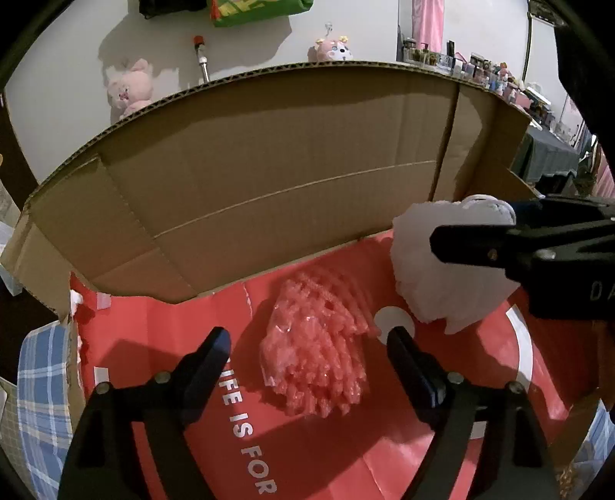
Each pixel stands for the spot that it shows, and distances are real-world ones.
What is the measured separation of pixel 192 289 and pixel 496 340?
244 millimetres

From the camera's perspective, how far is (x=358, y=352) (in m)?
0.103

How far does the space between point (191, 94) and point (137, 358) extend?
0.509 feet

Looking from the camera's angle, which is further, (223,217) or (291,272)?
(291,272)

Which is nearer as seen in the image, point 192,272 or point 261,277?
point 192,272

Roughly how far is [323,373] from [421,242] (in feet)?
0.331

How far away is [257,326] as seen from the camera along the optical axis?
157 mm

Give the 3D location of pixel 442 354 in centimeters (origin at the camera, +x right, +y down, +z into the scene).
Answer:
(9.4, 6.1, 13.8)

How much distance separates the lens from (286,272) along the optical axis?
0.180m

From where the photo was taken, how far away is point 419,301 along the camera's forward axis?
142 mm

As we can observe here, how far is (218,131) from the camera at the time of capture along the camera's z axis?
89mm

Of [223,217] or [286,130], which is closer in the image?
[286,130]

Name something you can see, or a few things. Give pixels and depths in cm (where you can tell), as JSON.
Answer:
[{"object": "pink mesh bath sponge", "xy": [315, 346]}, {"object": "open cardboard box", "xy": [268, 173], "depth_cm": 11.8}]

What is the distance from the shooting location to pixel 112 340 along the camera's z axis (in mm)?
111

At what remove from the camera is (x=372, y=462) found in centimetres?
10.1

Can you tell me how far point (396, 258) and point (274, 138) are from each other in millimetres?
110

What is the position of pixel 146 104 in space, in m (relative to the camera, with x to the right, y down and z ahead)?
(-0.549, -0.550, 0.512)

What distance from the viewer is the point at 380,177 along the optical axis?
14.9 cm
